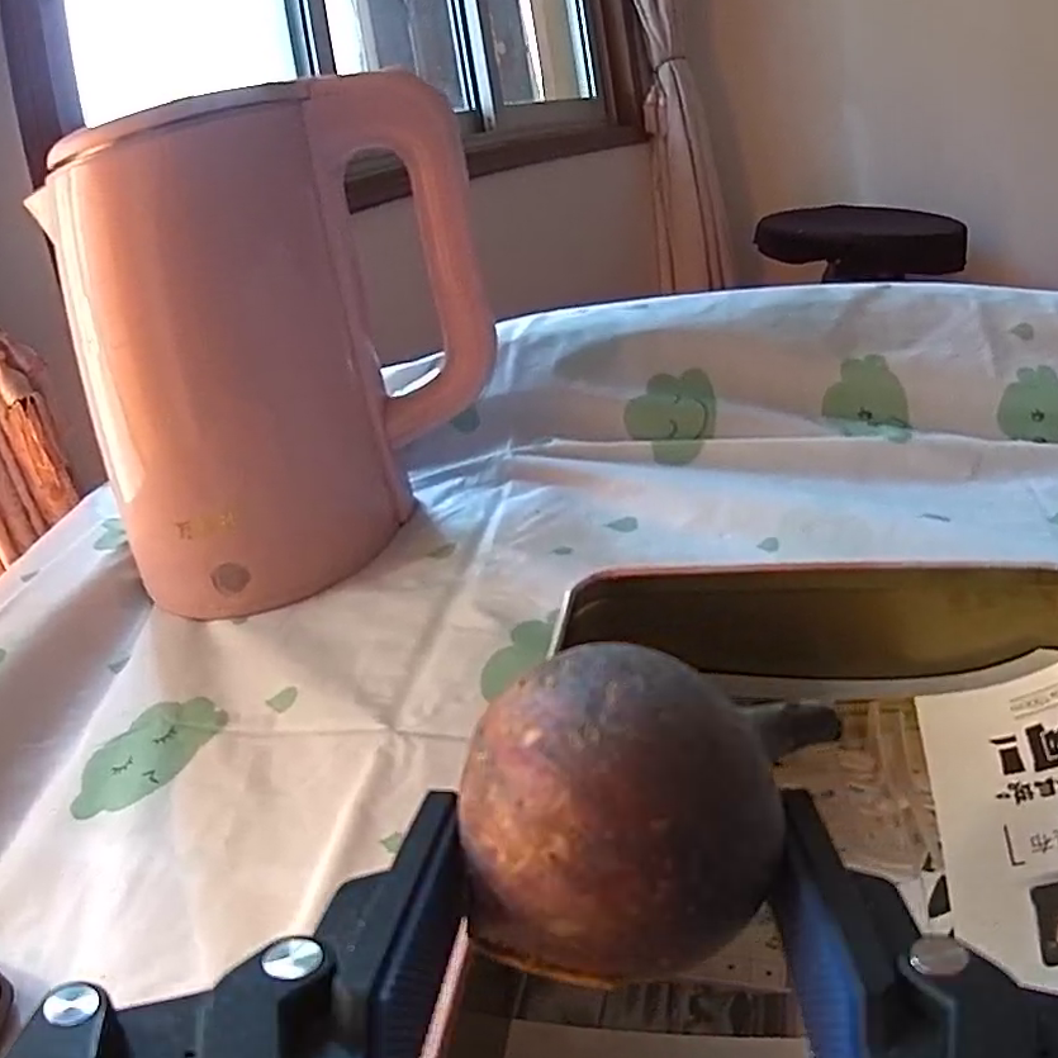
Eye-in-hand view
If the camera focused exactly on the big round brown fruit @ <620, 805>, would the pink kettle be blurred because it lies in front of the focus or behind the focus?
behind the focus
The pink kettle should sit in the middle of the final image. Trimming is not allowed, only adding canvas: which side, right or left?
left
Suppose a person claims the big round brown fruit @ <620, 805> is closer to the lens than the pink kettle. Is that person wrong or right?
right
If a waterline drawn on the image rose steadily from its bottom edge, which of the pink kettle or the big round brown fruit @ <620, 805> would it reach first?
the big round brown fruit
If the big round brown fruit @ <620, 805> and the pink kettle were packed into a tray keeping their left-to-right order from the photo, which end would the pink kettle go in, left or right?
left
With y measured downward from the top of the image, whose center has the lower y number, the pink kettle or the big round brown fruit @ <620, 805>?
the pink kettle
